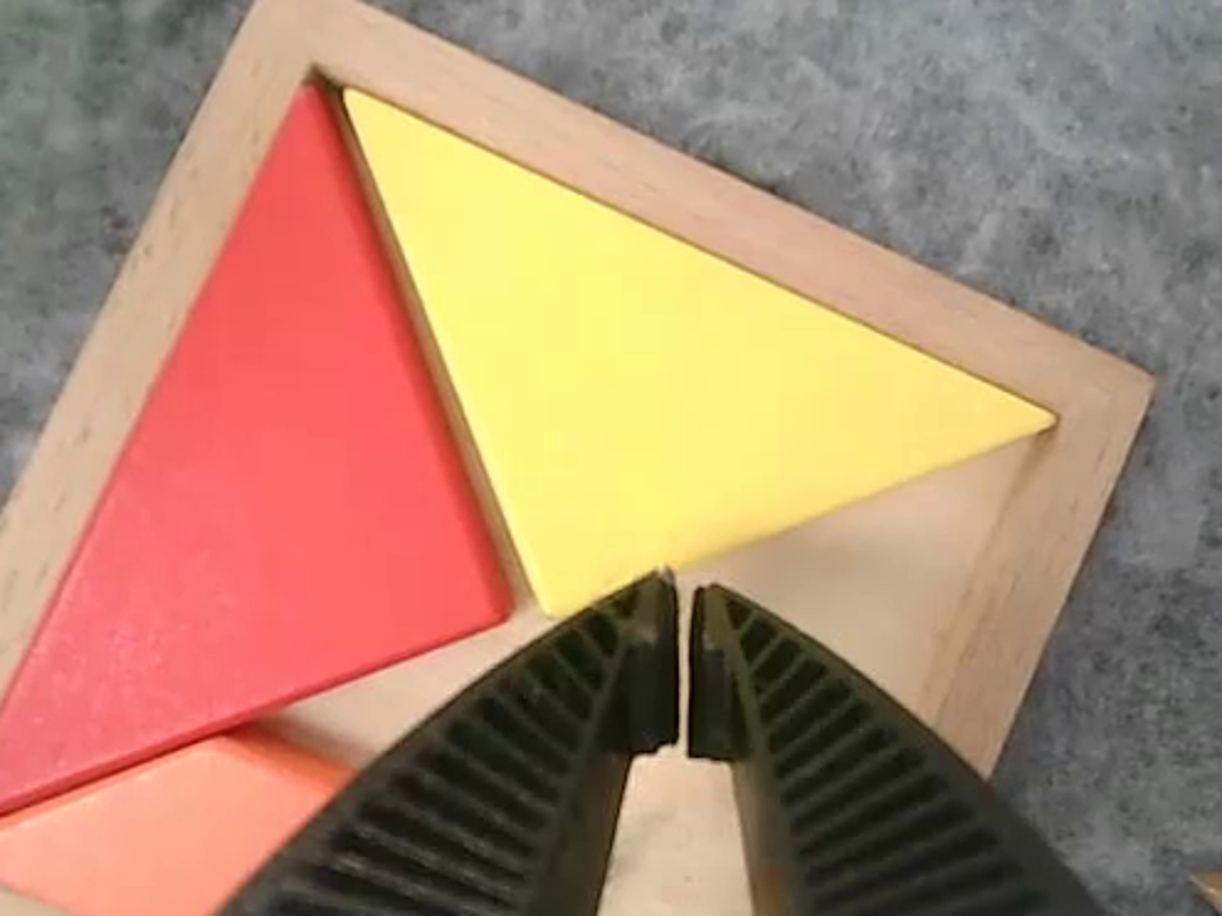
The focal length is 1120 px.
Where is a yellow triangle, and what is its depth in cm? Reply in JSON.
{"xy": [643, 369], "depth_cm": 13.8}
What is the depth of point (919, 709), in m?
0.14
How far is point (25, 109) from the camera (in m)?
0.14
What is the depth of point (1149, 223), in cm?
15.1
